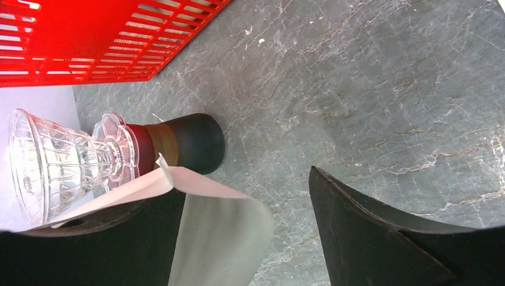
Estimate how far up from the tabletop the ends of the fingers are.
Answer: 14.6cm
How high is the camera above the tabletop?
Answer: 26.0cm
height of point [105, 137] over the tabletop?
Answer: 14.2cm
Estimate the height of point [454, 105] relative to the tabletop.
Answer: 0.0cm
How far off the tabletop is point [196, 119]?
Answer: 2.9cm
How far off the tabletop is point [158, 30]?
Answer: 6.9cm
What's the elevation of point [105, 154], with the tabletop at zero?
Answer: 15.1cm
